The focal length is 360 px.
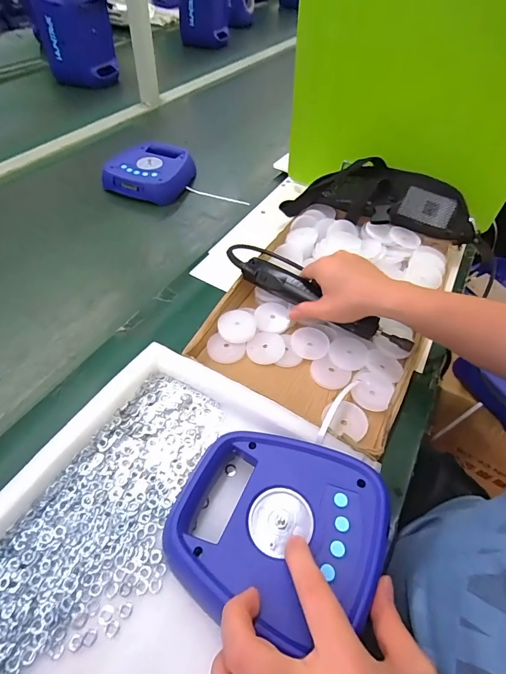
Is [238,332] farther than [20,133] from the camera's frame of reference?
No

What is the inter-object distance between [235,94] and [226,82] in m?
0.050

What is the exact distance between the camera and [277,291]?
504 millimetres

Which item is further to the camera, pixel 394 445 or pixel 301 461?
pixel 394 445

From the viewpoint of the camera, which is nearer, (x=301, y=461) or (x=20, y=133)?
(x=301, y=461)

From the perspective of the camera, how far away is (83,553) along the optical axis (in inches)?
12.25

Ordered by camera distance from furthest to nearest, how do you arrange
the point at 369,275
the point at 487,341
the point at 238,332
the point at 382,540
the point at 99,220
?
1. the point at 99,220
2. the point at 238,332
3. the point at 369,275
4. the point at 487,341
5. the point at 382,540

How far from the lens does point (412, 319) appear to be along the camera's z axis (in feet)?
1.350

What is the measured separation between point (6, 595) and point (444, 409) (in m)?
0.608

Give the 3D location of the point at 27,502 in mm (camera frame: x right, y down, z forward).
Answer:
(-206, 151, 331)

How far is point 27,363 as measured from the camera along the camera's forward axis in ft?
1.531

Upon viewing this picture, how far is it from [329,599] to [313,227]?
515 mm

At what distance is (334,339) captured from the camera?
0.487 m

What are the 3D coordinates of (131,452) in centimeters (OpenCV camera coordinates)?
(-12.4, 11.8, 36.9)

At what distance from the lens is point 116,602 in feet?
0.962

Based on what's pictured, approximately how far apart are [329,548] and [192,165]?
74.2 cm

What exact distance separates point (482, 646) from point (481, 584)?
1.39 inches

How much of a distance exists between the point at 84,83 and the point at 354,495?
133.2 cm

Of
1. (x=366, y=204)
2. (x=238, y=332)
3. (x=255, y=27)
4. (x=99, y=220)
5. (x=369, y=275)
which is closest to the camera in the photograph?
(x=369, y=275)

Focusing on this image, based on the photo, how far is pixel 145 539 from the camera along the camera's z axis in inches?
12.64

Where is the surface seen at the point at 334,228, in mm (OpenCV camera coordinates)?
(135, -179, 599)

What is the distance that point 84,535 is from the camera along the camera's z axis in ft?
1.050

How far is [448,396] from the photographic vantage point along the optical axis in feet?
1.935
